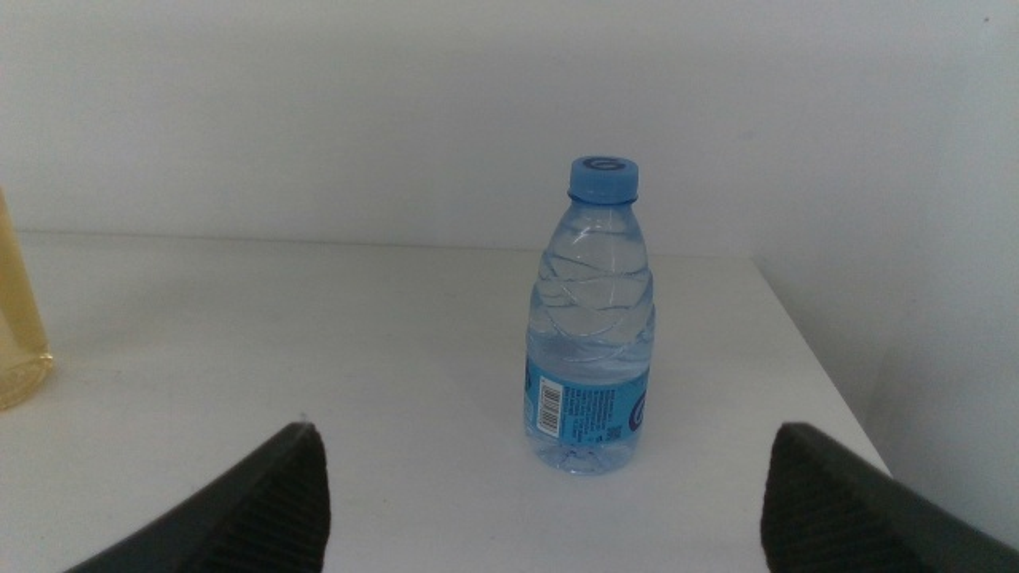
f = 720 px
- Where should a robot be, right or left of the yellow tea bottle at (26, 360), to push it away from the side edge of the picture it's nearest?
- left
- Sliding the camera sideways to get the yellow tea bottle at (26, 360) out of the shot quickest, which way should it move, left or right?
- right
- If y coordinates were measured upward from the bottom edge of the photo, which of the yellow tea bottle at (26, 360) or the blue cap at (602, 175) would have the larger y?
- the blue cap
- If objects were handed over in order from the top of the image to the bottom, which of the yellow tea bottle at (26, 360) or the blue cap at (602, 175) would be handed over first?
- the blue cap
